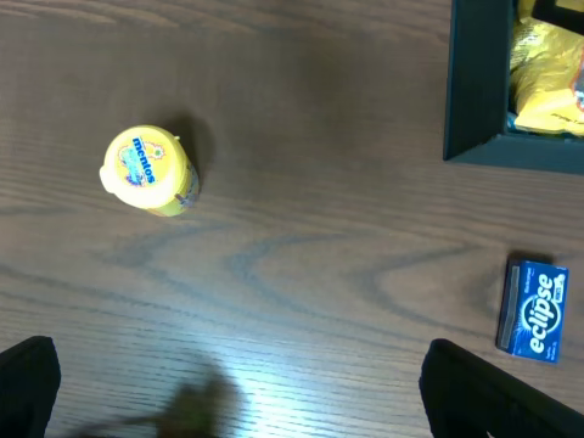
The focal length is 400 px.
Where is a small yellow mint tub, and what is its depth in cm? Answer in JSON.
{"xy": [149, 174], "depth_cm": 26.1}
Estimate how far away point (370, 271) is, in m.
0.341
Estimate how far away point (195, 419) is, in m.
0.335
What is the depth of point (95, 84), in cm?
36.5
